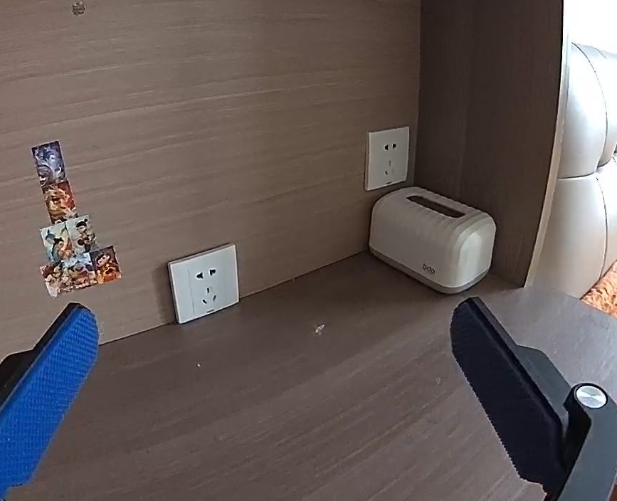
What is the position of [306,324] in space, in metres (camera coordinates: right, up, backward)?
(-0.002, -0.090, -0.523)

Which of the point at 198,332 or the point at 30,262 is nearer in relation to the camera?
the point at 30,262

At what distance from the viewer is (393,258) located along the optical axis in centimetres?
62.0

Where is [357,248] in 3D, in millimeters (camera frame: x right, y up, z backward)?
(74, 3, -663)

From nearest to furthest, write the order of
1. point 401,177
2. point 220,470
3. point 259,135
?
point 220,470, point 259,135, point 401,177

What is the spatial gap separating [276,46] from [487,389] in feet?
1.467

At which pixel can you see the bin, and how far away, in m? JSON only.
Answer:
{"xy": [433, 238], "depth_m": 0.552}

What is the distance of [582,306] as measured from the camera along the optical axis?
1.707ft

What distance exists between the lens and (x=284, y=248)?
57.6 centimetres

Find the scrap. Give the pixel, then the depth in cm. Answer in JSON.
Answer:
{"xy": [319, 329], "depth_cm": 51.5}

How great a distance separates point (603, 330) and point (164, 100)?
59.6 cm

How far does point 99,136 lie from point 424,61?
18.37 inches

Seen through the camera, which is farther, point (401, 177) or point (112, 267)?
point (401, 177)

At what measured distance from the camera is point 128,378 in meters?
0.425

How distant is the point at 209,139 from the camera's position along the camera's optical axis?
0.449 m

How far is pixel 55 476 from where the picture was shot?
0.301 metres

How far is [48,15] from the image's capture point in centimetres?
29.6

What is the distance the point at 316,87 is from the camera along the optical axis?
0.505 m

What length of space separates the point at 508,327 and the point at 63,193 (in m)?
0.524
